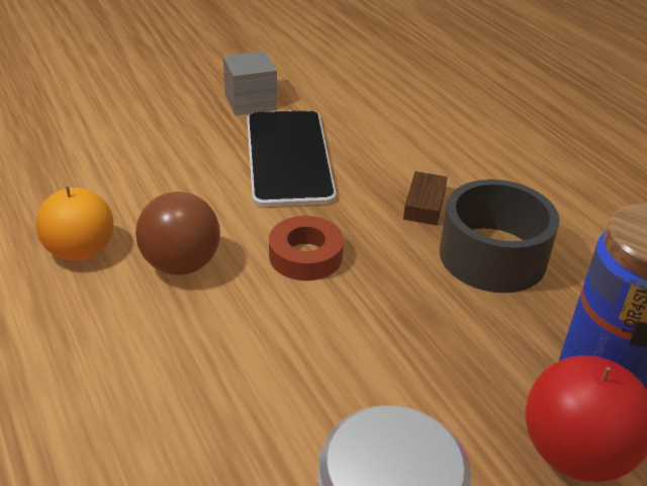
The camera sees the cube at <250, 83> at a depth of 0.816 m.
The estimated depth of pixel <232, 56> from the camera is 0.839 m.
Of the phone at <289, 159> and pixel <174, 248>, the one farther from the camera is the phone at <289, 159>.
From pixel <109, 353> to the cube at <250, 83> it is 0.357 m.
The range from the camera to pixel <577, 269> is 0.658 m.
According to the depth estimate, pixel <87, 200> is 0.622 m from the camera.
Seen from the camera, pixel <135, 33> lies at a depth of 0.980 m.
